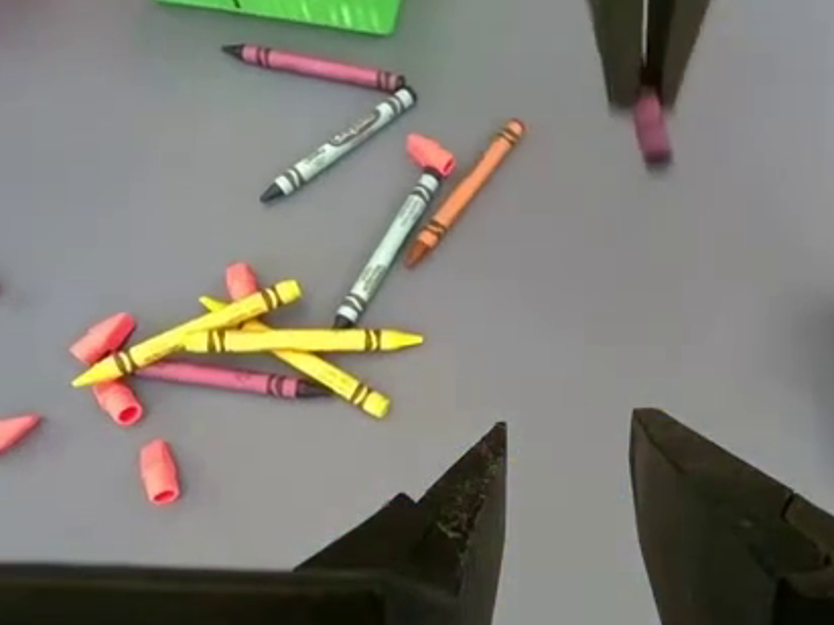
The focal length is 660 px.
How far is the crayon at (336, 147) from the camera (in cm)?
31.4
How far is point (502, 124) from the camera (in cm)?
32.1
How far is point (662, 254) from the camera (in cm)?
30.3
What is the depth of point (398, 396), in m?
0.27
